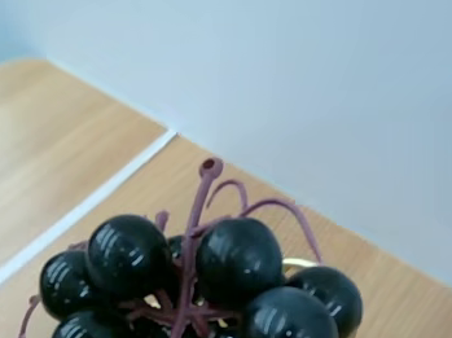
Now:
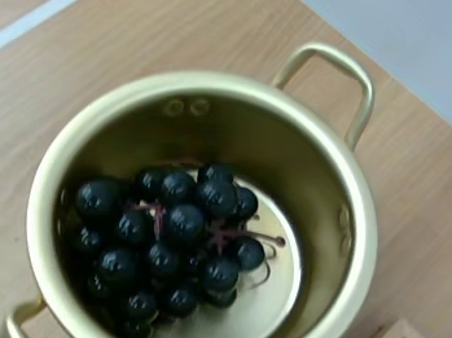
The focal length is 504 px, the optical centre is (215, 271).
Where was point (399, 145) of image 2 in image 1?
[404, 320]
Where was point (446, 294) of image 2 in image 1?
out of view
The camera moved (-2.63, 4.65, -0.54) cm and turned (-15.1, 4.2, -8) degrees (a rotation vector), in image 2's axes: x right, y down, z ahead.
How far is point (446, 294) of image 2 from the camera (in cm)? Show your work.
Match in image 1: out of view, so can't triangulate
Depth ≈ 31.2 cm
